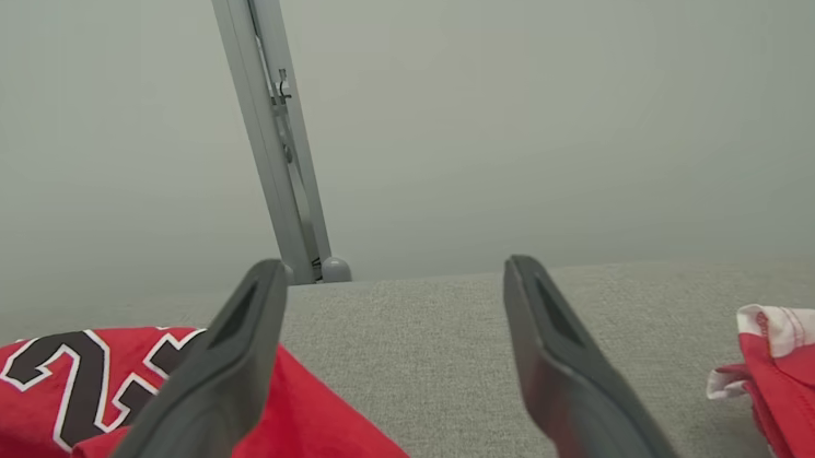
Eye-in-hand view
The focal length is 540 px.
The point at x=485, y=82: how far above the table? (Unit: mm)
118 mm.
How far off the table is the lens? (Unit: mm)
202 mm.
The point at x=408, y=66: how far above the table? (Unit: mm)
147 mm.
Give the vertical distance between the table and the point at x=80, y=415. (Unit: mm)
69 mm.
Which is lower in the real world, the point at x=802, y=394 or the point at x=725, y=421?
The point at x=725, y=421.
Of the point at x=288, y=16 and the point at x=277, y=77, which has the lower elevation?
The point at x=277, y=77.
